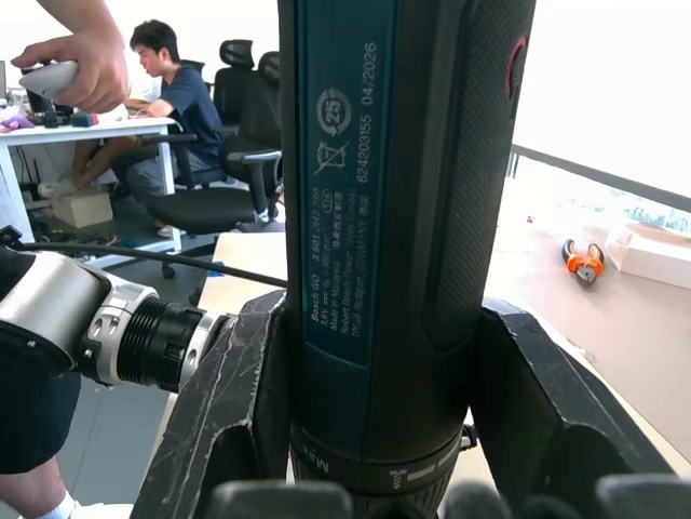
depth to the spot at (190, 338): 261 mm.
depth at the spot at (84, 281): 266 mm.
the spot at (286, 446) or the spot at (542, 258) nearer camera: The spot at (286, 446).
the spot at (490, 344)/the spot at (538, 237) closer to camera: The spot at (490, 344).
the spot at (300, 425) range from camera: 82 mm.
straight-line distance the spot at (490, 344) to the spot at (300, 425): 39 mm.
direct distance the spot at (190, 338)–the spot at (542, 258): 562 mm.
